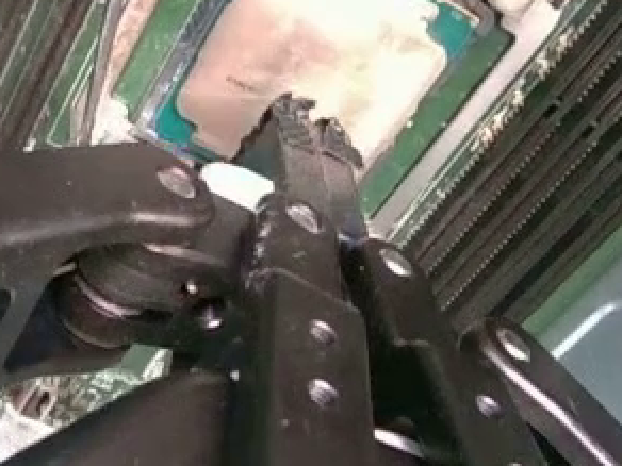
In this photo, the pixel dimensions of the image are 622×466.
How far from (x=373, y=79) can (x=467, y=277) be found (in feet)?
0.203

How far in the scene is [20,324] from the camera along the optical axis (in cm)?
9.6

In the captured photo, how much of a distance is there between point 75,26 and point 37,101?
19mm

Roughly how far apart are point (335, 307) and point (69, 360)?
0.034 metres

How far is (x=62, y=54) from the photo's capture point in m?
0.166

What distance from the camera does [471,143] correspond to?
0.611 feet

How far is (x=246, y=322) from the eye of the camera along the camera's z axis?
0.094 m

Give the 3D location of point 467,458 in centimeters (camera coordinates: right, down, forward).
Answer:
(1.5, 2.2, 8.6)

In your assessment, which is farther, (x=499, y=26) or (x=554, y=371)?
(x=499, y=26)

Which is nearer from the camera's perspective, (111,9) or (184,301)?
(184,301)

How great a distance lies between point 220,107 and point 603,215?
9.2cm

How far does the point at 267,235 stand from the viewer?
0.366 feet

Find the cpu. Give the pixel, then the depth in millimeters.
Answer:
(337, 45), 162 millimeters

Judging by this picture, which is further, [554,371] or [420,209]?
[420,209]

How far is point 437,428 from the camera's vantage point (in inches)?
3.62

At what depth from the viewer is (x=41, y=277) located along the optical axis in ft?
0.306

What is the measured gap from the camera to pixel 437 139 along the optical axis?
0.184 metres

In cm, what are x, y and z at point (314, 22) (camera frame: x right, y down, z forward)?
(0.0, -4.0, 15.9)
